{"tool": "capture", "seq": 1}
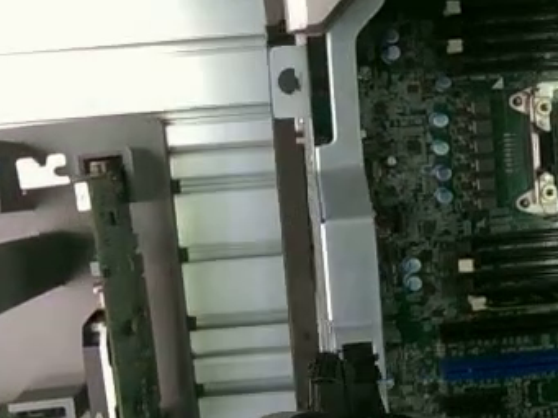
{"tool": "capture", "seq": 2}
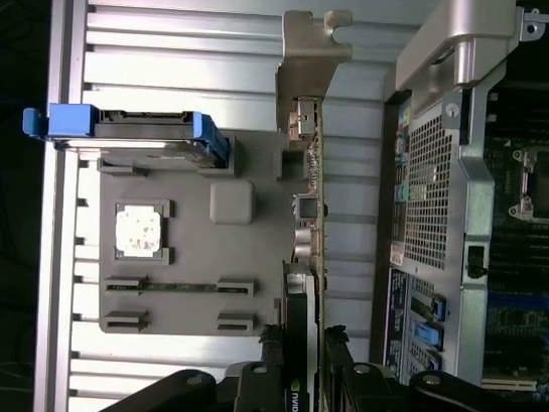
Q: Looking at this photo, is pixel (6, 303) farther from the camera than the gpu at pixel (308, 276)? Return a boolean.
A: true
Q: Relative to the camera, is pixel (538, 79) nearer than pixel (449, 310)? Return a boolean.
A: false
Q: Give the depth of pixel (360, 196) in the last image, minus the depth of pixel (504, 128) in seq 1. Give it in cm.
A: 6.1 cm
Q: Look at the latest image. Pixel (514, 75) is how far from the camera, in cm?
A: 36.3 cm
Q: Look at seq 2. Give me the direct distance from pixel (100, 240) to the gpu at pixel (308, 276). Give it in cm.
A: 32.1 cm
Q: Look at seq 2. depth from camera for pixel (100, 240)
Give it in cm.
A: 40.4 cm
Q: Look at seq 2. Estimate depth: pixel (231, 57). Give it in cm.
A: 41.3 cm
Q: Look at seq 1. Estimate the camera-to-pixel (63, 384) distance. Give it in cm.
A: 37.7 cm
